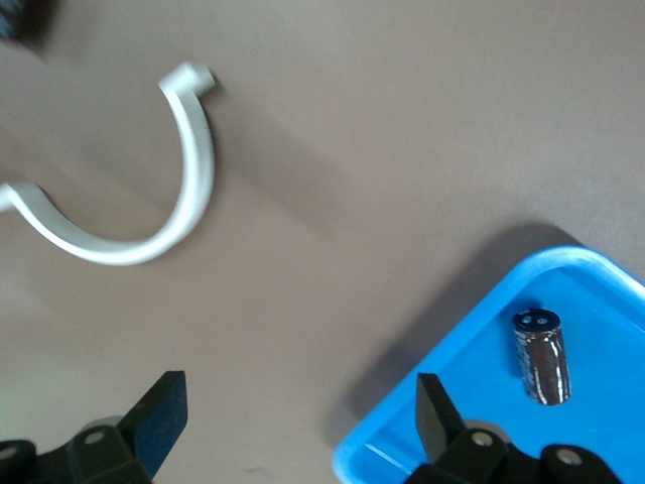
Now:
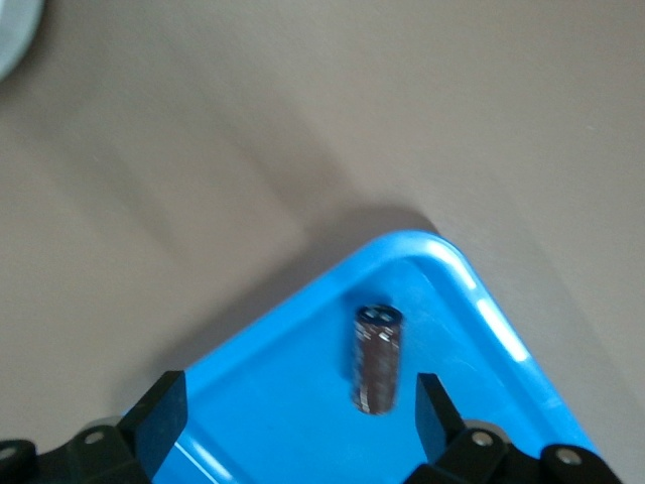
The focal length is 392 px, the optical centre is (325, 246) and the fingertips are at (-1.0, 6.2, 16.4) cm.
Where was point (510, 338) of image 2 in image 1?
out of view
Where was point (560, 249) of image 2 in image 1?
out of view
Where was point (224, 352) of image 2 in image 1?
[413, 380]
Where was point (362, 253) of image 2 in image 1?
[508, 279]
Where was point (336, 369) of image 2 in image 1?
[508, 372]
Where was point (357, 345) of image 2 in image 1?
[522, 349]
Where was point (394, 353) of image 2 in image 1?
[558, 350]
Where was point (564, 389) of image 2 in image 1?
out of view
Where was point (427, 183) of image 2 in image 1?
[549, 199]
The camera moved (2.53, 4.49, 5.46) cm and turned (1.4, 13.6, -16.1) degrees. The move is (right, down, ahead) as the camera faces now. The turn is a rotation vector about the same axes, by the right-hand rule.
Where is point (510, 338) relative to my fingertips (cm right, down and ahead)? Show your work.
In image 1: out of view, so can't triangulate
Depth by eye ≈ 21.7 cm
Right of the camera = (x − centre x) × depth ÷ focal length = (510 − 325) × 21.7 ÷ 392 = 10.2 cm
Down from the camera = (y − centre y) × depth ÷ focal length = (338 − 246) × 21.7 ÷ 392 = 5.1 cm
Offset = (right, down, depth) − fingertips = (10.2, 5.1, 21.7) − (-1.0, 6.2, 16.4) = (11.2, -1.1, 5.3) cm
If I closed now, would that point be between the fingertips? no
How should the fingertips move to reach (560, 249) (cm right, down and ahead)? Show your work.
In image 1: out of view, so can't triangulate
Depth by eye ≈ 23.6 cm
Right of the camera ≈ 14.3 cm
Down from the camera ≈ 0.2 cm
Offset = (right, down, depth) − fingertips = (14.3, 0.2, 23.6) − (-1.0, 6.2, 16.4) = (15.3, -6.0, 7.2) cm
If I closed now, would that point be between the fingertips? no
